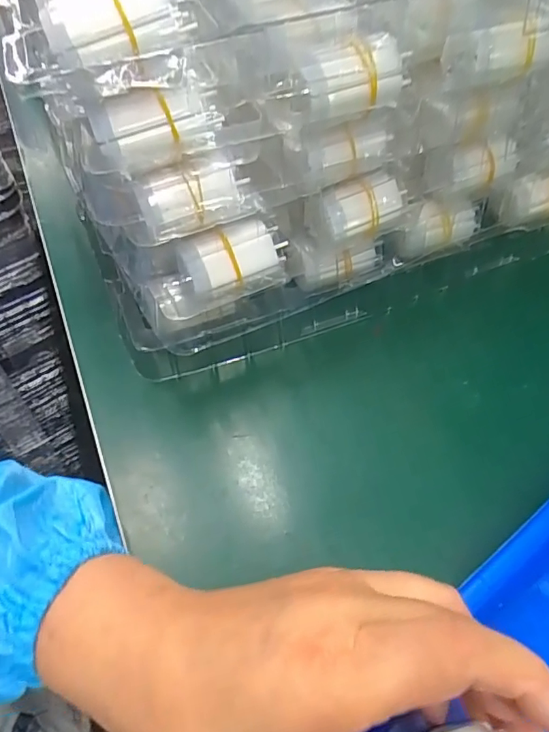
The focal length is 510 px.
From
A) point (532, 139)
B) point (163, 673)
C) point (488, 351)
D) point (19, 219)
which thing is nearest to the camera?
point (163, 673)

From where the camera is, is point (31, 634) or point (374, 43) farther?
point (374, 43)

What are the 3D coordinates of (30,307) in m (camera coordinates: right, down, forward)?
(-0.296, -0.071, 0.616)

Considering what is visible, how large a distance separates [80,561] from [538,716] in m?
0.176

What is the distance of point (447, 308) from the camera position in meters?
0.386

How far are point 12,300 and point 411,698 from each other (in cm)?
58.3

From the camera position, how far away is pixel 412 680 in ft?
0.478

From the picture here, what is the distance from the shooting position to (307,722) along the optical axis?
0.143 meters

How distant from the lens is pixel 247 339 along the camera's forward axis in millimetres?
342

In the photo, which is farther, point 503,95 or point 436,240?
point 436,240

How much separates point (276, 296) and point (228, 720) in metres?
0.247

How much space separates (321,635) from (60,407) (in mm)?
689

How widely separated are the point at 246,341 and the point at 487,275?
197 mm

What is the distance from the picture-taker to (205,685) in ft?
0.523

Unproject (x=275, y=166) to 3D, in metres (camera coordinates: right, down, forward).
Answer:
(0.001, -0.115, 0.293)

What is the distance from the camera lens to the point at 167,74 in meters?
0.219

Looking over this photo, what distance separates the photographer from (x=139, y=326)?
0.323 meters

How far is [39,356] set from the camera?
680 millimetres

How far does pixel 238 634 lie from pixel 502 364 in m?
0.316

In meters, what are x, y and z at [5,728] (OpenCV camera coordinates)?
(-0.153, 0.205, 0.288)

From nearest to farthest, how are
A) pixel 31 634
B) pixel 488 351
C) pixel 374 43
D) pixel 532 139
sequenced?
pixel 31 634 → pixel 374 43 → pixel 532 139 → pixel 488 351

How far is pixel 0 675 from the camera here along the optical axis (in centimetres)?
20.4

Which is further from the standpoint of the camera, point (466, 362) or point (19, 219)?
point (19, 219)
